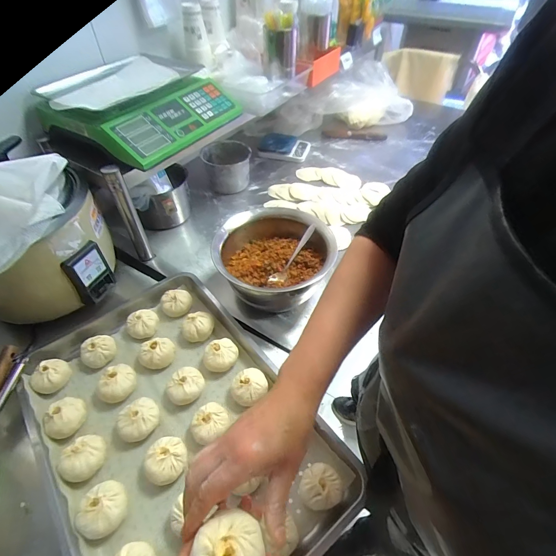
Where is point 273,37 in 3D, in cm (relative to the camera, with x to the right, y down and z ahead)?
(-1.2, -70.8, 97.9)

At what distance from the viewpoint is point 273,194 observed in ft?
3.49

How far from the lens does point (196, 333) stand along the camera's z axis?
68.4 centimetres

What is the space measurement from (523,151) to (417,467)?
8.78 inches

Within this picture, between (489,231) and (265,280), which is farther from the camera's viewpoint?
(265,280)

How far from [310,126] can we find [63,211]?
1.02 m

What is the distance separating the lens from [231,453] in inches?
11.87

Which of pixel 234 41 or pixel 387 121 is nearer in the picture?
pixel 234 41

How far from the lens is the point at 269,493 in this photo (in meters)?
0.30

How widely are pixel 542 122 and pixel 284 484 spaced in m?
0.33

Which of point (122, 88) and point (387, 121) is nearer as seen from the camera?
point (122, 88)

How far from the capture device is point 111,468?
0.55 meters

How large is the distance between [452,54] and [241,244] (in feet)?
4.91

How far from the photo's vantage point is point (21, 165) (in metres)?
0.58

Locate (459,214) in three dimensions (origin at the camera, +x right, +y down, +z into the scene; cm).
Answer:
(12.3, -4.3, 22.5)

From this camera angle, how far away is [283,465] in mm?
301

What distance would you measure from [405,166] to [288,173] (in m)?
0.44

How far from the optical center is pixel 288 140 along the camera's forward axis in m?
1.28

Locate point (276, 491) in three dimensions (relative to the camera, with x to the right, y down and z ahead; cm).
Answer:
(-0.1, 19.3, 30.1)

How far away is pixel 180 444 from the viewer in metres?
0.54

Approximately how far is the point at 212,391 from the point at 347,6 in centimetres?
163.1

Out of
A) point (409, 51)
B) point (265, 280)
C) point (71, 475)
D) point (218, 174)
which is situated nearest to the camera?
point (71, 475)

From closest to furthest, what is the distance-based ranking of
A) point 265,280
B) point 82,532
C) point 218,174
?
point 82,532 → point 265,280 → point 218,174
